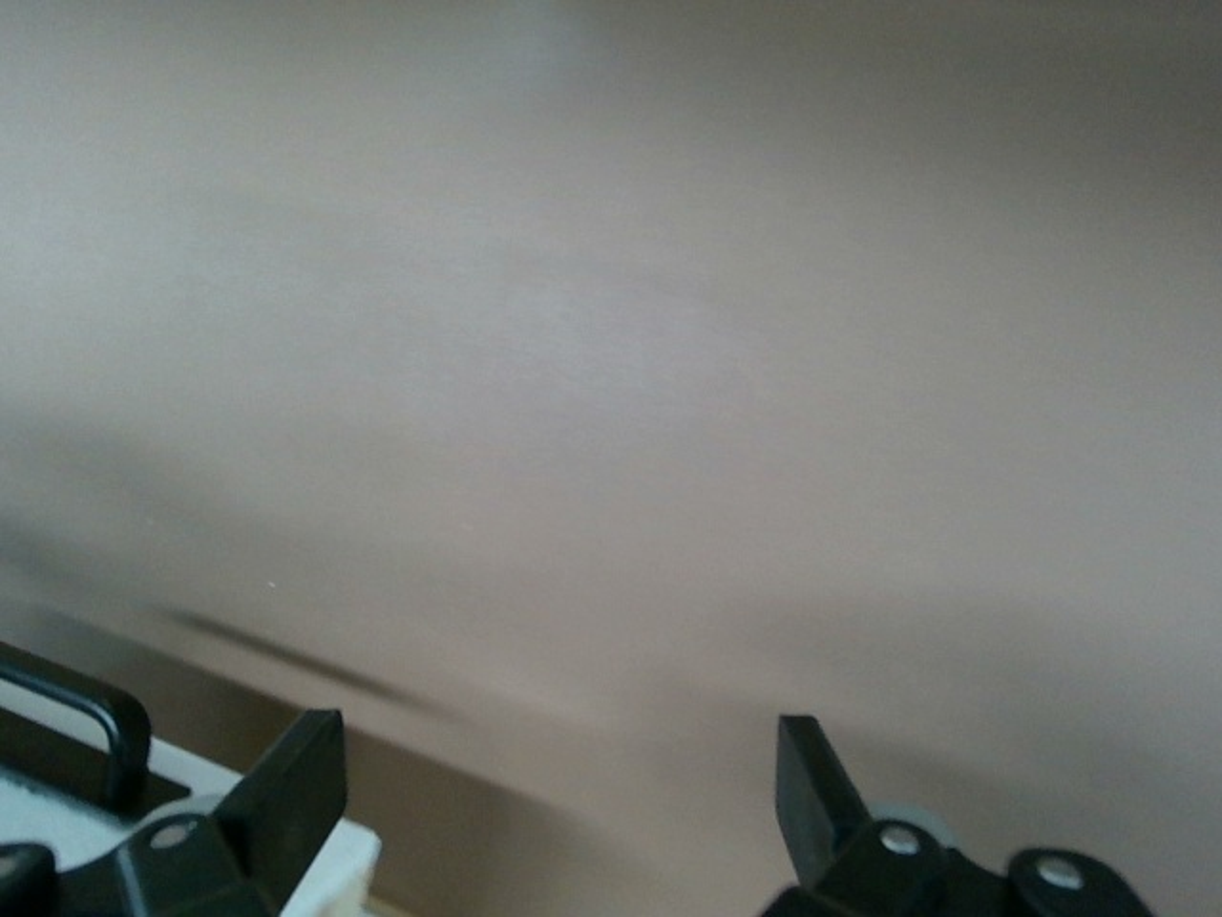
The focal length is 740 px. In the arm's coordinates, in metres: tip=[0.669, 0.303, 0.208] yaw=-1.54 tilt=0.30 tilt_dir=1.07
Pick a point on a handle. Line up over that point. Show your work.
Handle: at (111, 707)
Spot straight below the gripper: (697, 596)
Gap right in the image ~ -0.185 m
Gap up in the image ~ -0.020 m
Image right, in the arm's axes = (cos(yaw), sin(yaw)) = (cos(-1.54), sin(-1.54)) = (0.031, -1.000)
Image up, in the arm's axes = (-sin(yaw), cos(yaw)) = (1.000, 0.031)
Move = gap right * image right + gap up * image up = -0.185 * (0.031, -1.000) + (-0.020) * (1.000, 0.031) = (-0.026, 0.184) m
Target = tip + move = (0.669, 0.303) + (-0.026, 0.184) = (0.643, 0.487) m
Length of the move = sqrt((-0.026)**2 + 0.184**2) = 0.186 m
Lined up to begin with (within 0.02 m)? 0.186 >= 0.02, so no
